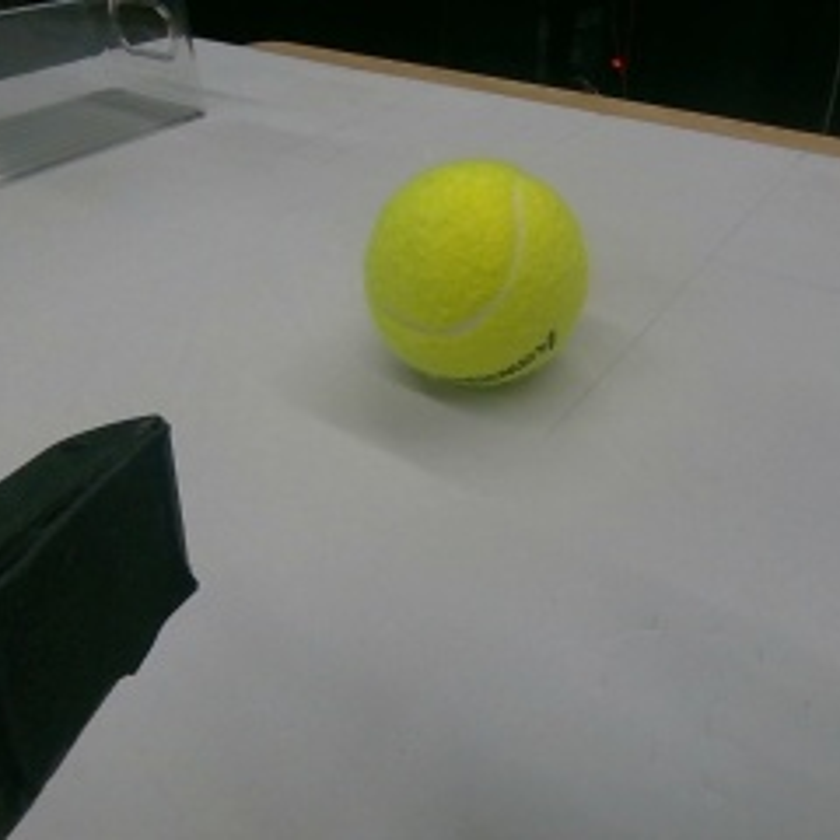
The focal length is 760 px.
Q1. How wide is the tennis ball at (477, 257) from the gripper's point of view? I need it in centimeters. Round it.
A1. 6 centimeters

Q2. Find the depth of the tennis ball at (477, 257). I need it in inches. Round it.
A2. 8 inches

